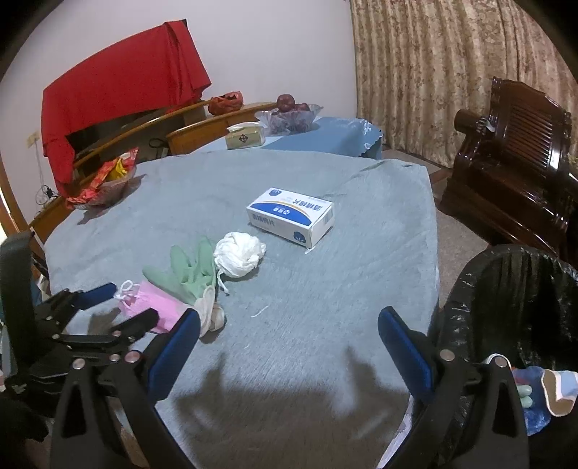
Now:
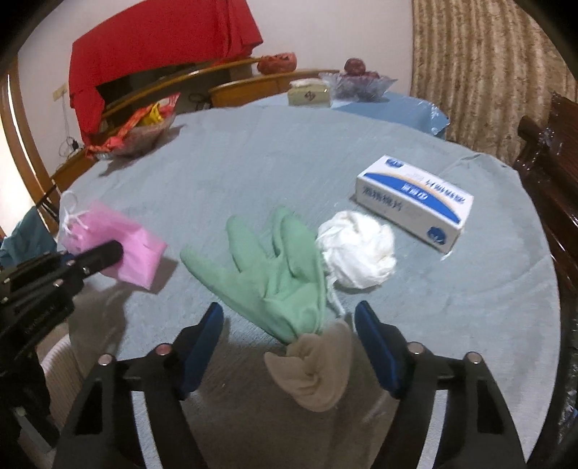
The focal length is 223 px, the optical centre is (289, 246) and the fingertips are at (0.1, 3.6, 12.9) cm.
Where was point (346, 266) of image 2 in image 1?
[224, 263]
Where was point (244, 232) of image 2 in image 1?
[179, 254]
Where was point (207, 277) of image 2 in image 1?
[157, 281]
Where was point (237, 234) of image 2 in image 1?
[175, 256]
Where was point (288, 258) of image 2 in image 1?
[200, 265]
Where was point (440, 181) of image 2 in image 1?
[306, 197]
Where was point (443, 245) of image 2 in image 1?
[305, 243]
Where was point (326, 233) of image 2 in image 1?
[218, 247]
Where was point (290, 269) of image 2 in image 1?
[201, 271]
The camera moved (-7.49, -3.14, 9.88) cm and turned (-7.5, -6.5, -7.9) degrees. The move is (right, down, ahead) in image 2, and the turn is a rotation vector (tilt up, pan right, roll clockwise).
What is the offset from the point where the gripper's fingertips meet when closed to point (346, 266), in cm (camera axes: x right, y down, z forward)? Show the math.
Match in image 1: (224, 263)
Lens distortion: small
Corrected for the turn = (224, 263) rotated by (7.5, 6.5, 7.9) degrees = (251, 227)
Parallax in x = 251 - 346 = -95 px
Pixels from centre = 251 - 289 = -38 px
Depth = (focal length · move right - pixels from centre · move ahead) / parallax = (223 · (-7.49) - (-38) · 9.88) / (-95) = (-1670.27 - (-375.44)) / (-95) = -1294.83 / (-95) = 13.6 cm
Right of the camera = (x - centre x) · depth / focal length = (346 - 289) · 13.6 / 223 = 3.5 cm
Down from the camera = (y - centre y) · depth / focal length = (266 - 246) · 13.6 / 223 = 1.2 cm
Offset = (right, down, depth) - fingertips = (3.5, 1.2, 13.6) - (0.1, 3.6, 12.9) = (3.4, -2.4, 0.7) cm
Between the fingers? no
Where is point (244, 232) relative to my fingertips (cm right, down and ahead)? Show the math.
Match in image 1: (179, 254)
Lens distortion: too large to triangulate
Estimated depth ≈ 17.9 cm
Right of the camera = (x - centre x) · depth / focal length = (244 - 289) · 17.9 / 223 = -3.6 cm
Down from the camera = (y - centre y) · depth / focal length = (232 - 246) · 17.9 / 223 = -1.1 cm
Offset = (right, down, depth) - fingertips = (-3.6, -1.1, 17.9) - (0.1, 3.6, 12.9) = (-3.7, -4.7, 5.0) cm
Between the fingers? no
